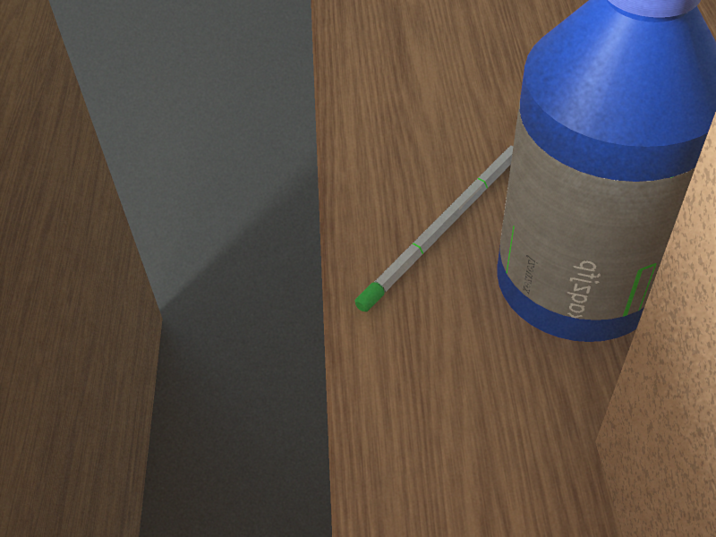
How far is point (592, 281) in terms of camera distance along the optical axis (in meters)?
0.316

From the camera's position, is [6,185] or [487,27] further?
[6,185]

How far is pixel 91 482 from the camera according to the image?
3.138ft

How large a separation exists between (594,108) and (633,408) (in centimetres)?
9.5

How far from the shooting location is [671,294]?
0.232 m

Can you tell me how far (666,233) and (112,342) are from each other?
88.5cm

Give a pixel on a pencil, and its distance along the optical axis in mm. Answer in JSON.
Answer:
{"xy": [432, 233], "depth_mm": 376}

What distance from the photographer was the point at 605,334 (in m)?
0.341

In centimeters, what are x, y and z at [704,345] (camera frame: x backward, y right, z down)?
(-21.4, 8.6, 1.9)

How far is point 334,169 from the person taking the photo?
1.357 ft

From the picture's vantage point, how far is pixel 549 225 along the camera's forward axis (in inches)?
12.01

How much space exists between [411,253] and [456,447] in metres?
0.090

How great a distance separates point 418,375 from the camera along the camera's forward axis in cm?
33.8

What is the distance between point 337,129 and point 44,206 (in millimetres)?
531

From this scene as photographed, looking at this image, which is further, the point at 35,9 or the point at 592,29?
the point at 35,9

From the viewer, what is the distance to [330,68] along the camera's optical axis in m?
0.464

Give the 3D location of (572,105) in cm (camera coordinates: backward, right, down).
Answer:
(-26.9, 6.7, -5.1)

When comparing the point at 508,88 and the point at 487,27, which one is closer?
the point at 508,88
